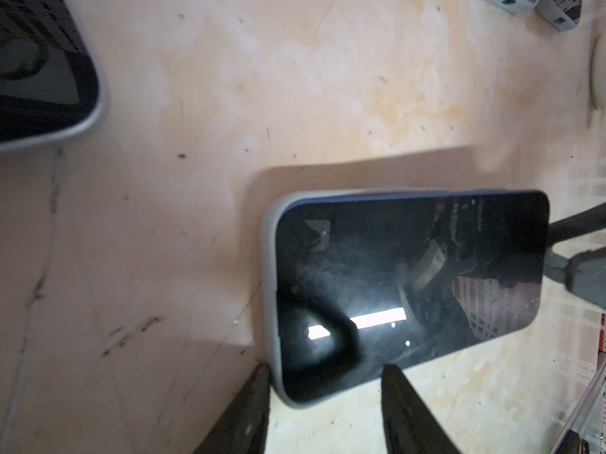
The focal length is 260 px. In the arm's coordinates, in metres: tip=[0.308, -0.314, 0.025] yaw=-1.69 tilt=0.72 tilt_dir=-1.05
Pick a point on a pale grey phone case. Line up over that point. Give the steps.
Pale grey phone case: pixel (270, 283)
Going straight down, the gripper lands at: (319, 378)
Error right in the image ≈ -0.017 m
Error up in the image ≈ 0.035 m
Image right, in the arm's axes = (cos(yaw), sin(yaw)) = (cos(-1.69), sin(-1.69)) = (-0.119, -0.993)
Image up, in the arm's axes = (-sin(yaw), cos(yaw)) = (0.993, -0.119)
Move = error right * image right + error up * image up = -0.017 * (-0.119, -0.993) + 0.035 * (0.993, -0.119) = (0.037, 0.013) m
New position = tip + move = (0.308, -0.314) + (0.037, 0.013) = (0.345, -0.301) m
Distance to move = sqrt(0.037^2 + 0.013^2) = 0.039 m
Lined up to begin with (within 0.02 m)? 0.039 >= 0.02, so no
